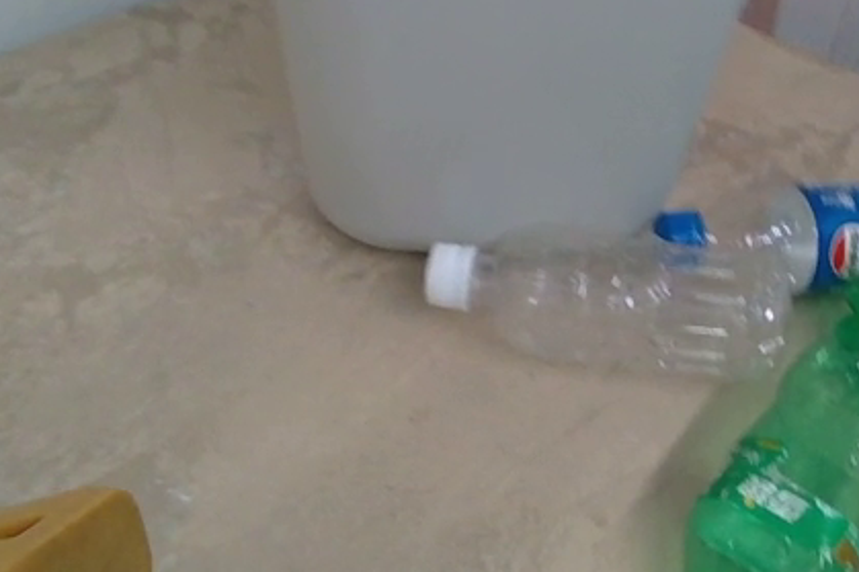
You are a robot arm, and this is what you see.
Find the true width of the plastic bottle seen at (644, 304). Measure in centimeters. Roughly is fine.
6
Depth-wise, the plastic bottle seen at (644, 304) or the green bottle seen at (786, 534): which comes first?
green bottle
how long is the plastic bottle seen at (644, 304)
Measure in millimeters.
162
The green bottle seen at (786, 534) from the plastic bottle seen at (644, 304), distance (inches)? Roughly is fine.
4
